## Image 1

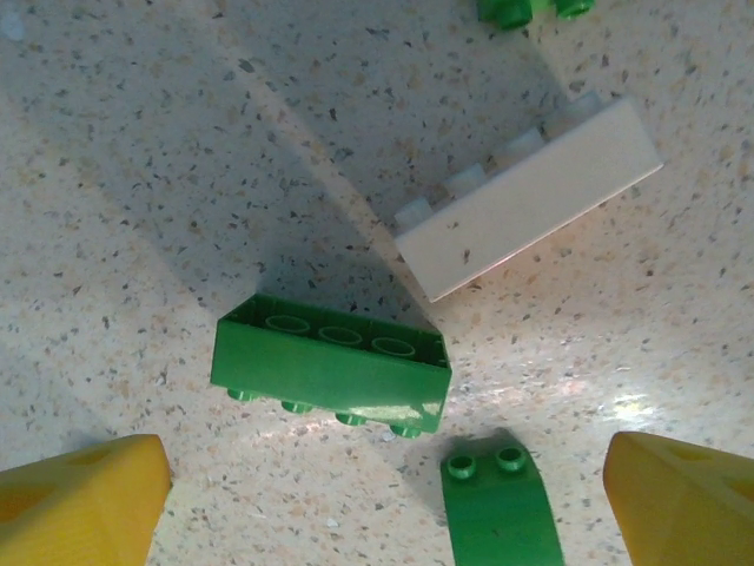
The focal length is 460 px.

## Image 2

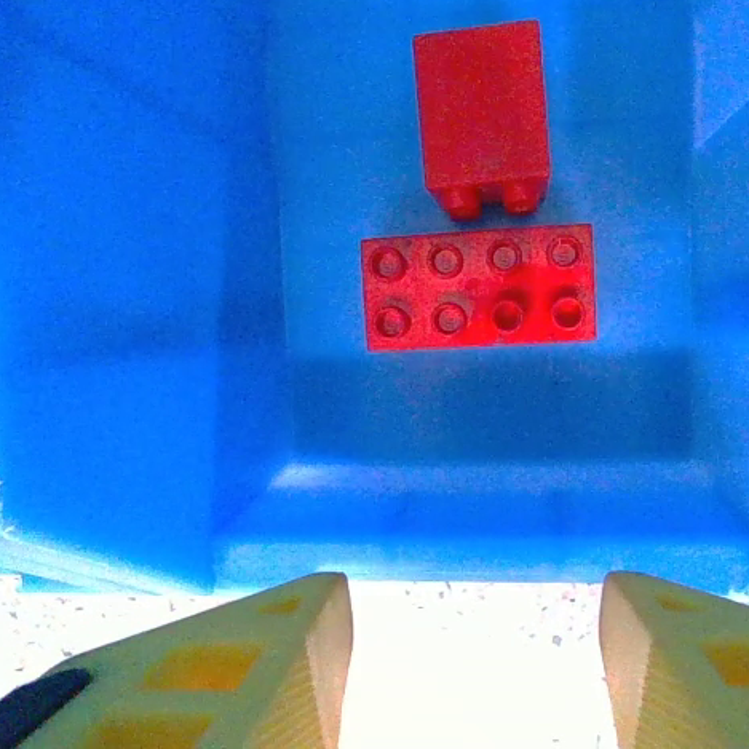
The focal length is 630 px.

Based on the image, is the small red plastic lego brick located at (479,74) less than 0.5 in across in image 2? no
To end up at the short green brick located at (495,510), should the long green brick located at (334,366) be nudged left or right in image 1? right
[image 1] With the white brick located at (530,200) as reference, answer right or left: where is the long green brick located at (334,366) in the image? left
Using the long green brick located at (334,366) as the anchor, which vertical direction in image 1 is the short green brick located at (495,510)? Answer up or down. down
